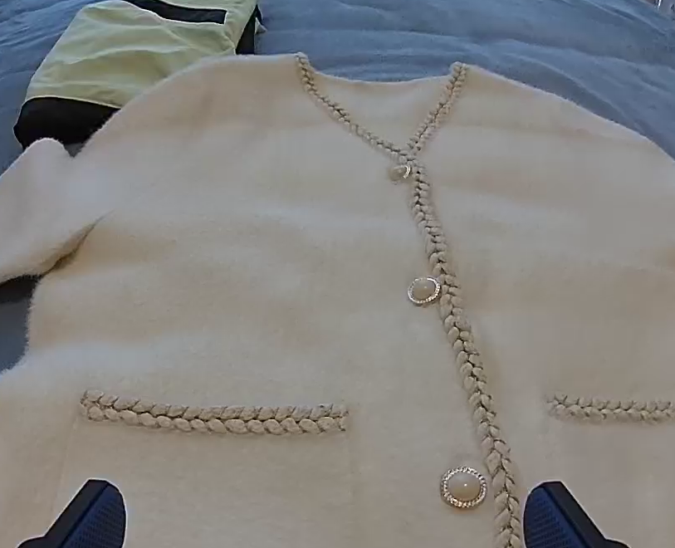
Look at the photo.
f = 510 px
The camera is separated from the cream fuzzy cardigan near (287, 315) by 307 millimetres.
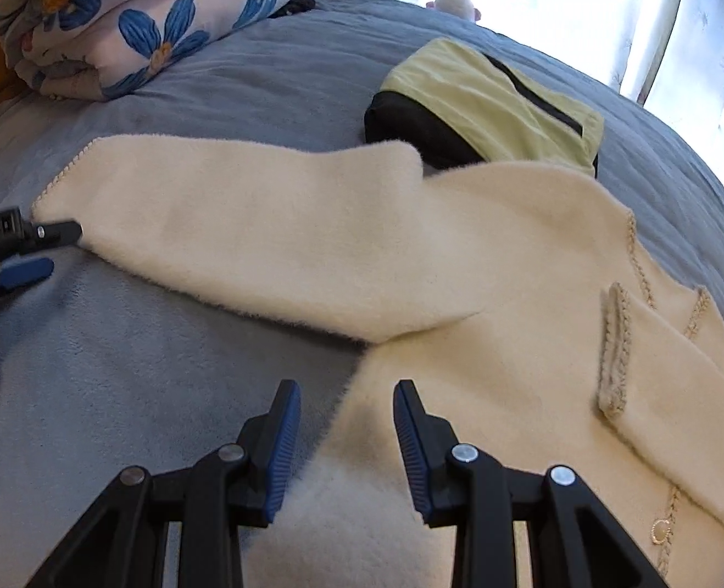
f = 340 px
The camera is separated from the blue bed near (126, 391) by 155 millimetres.
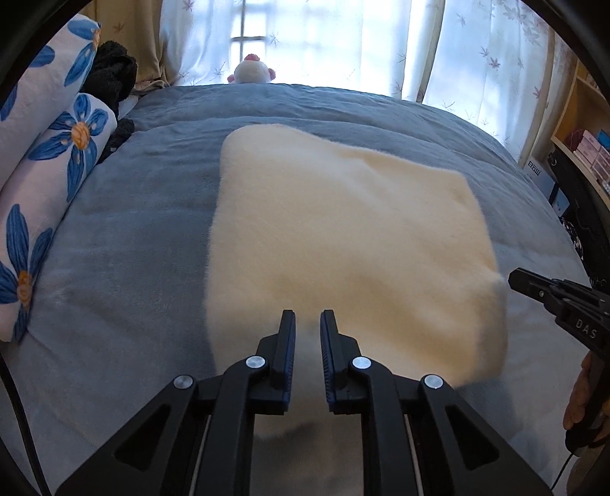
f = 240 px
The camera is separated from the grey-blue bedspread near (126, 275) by 238 millimetres.
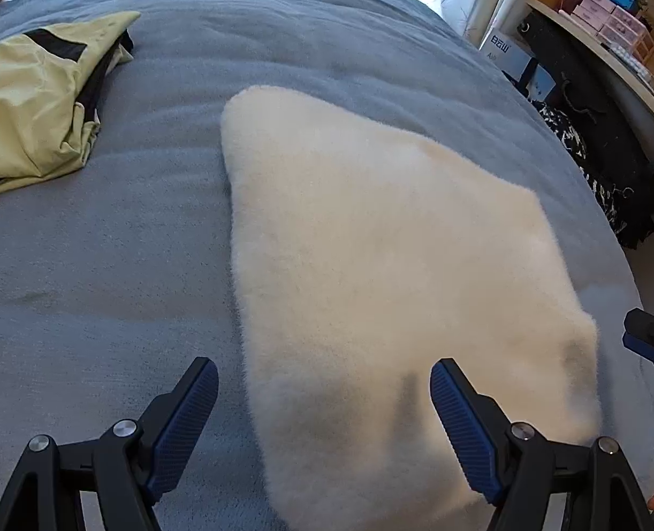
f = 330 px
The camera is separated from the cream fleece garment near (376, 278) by 157 millimetres.
